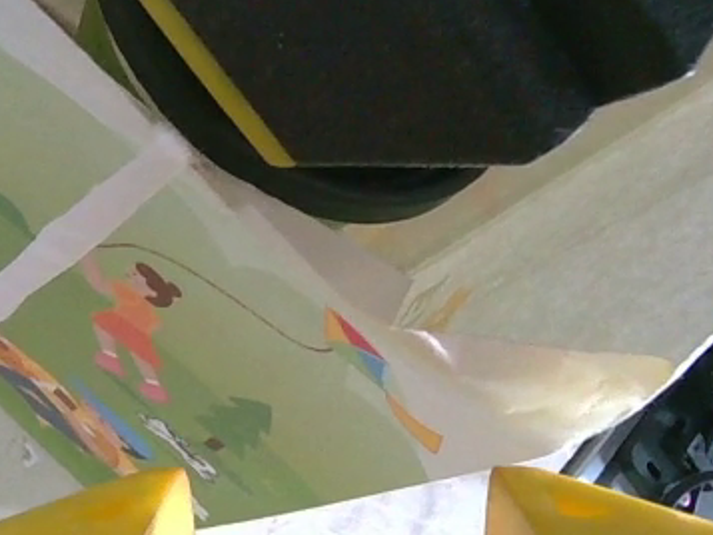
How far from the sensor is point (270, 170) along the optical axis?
113 mm

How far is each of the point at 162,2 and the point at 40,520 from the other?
56 mm

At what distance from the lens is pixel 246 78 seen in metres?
0.09

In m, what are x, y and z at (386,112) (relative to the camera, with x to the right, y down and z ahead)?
(0.003, -0.015, 0.075)

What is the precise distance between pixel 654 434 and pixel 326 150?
41.2 cm

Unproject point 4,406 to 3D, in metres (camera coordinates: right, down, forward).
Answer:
(-0.134, 0.053, 0.299)

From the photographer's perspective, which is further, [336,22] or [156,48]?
[156,48]

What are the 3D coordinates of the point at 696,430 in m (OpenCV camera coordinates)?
(0.193, 0.092, 0.458)

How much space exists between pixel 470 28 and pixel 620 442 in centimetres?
41.6

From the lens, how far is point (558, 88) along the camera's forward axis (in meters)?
0.07

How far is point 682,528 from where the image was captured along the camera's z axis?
0.08 metres

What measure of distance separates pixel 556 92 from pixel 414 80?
0.040ft

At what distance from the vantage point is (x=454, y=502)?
38.1cm

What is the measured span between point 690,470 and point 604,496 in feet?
1.34

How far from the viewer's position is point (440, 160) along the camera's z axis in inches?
2.96

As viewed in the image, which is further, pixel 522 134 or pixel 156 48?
pixel 156 48

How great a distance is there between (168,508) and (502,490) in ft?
0.12

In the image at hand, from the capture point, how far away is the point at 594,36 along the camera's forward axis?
63 millimetres

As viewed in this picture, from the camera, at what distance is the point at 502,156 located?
70 millimetres

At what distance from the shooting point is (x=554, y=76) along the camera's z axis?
65mm
